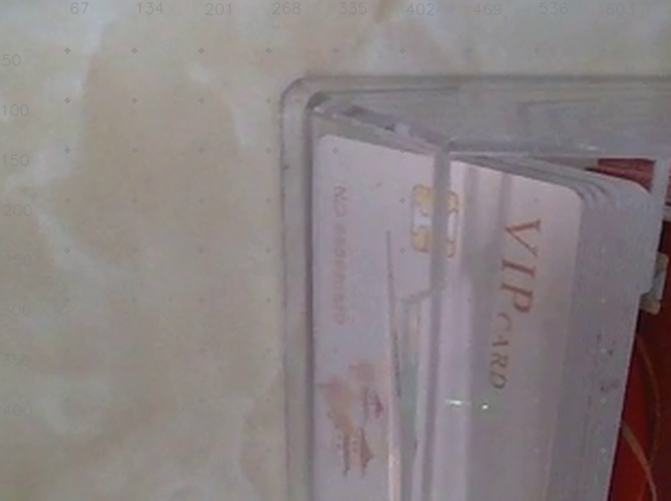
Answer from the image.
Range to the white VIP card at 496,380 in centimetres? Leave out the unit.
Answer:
14.0
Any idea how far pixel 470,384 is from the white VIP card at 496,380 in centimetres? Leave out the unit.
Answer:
0.6
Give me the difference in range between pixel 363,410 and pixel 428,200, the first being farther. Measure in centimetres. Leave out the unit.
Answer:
2.6
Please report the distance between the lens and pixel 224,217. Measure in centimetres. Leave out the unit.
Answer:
17.0
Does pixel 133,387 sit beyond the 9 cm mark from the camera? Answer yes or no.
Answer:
yes
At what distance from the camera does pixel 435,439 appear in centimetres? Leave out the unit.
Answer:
15.2
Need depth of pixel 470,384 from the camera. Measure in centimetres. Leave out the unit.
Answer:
14.4
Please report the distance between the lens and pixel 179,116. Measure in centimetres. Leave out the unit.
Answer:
16.2
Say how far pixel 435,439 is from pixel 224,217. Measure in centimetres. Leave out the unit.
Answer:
5.9
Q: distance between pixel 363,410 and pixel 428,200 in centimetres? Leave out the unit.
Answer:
4.9
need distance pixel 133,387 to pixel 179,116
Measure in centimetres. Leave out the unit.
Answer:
5.7
